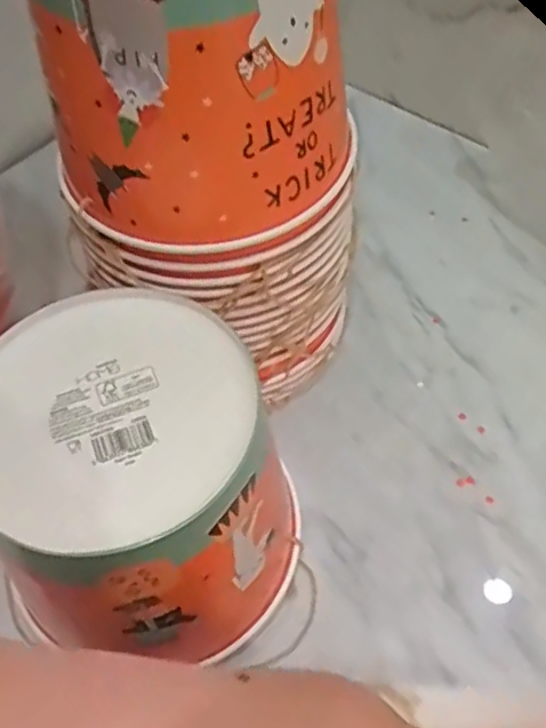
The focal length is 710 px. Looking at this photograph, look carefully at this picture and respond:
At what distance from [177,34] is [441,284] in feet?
1.019

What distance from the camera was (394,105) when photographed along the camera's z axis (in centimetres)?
64.4

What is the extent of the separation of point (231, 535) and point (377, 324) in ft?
0.781

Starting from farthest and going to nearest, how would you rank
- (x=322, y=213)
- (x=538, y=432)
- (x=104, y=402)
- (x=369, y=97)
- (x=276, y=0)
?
(x=369, y=97), (x=538, y=432), (x=322, y=213), (x=104, y=402), (x=276, y=0)

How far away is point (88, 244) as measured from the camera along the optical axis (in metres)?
0.373

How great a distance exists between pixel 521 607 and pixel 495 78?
38.2 cm

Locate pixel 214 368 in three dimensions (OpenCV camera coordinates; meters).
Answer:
(-0.026, 0.002, 0.311)

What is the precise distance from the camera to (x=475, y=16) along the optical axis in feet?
1.749

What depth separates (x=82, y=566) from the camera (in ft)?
0.897

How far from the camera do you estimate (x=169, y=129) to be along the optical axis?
29.4cm

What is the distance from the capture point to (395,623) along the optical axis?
39.2 centimetres

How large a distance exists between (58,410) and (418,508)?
0.728 feet

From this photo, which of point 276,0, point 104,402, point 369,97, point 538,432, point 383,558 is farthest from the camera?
point 369,97

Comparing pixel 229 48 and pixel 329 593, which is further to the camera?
pixel 329 593

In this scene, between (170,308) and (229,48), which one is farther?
(170,308)

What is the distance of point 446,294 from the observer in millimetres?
517

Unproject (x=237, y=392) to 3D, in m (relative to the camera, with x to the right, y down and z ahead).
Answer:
(-0.015, 0.012, 0.300)

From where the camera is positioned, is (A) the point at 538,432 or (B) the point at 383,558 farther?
(A) the point at 538,432

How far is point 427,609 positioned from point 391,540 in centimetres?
4.1

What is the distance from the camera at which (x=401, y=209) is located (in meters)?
0.566

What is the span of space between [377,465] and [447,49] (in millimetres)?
350

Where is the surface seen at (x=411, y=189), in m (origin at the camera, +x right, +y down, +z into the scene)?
(0.114, -0.144, 0.578)

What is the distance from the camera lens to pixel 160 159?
1.002 feet
